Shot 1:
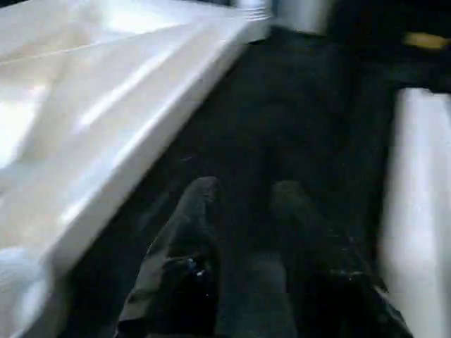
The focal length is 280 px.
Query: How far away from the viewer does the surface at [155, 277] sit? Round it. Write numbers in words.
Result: seven centimetres
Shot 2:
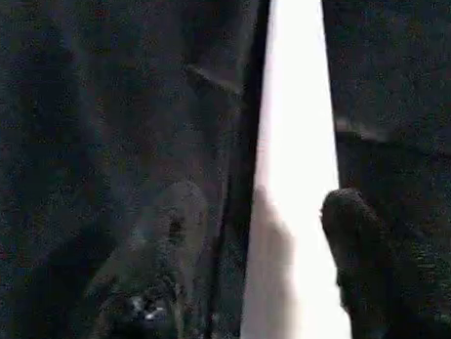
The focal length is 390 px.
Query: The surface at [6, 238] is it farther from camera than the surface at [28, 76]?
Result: no
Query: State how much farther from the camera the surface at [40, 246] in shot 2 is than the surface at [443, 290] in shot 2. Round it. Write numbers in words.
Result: eight centimetres
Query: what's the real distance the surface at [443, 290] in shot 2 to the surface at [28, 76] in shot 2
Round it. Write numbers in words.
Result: nineteen centimetres
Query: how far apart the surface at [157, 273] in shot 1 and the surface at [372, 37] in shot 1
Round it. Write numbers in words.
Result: forty-eight centimetres
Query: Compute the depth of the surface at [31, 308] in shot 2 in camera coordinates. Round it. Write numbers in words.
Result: fourteen centimetres
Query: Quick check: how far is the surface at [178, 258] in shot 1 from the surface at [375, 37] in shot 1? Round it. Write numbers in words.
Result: forty-seven centimetres
